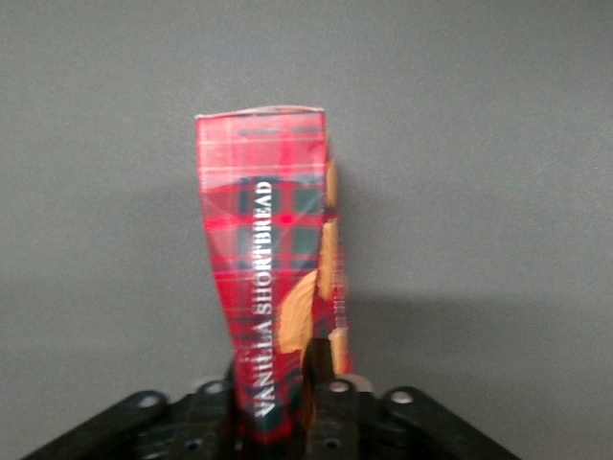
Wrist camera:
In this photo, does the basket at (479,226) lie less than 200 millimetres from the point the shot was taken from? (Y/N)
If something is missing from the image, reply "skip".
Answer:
skip
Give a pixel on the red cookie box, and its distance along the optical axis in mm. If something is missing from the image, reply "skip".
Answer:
(273,278), 108 millimetres
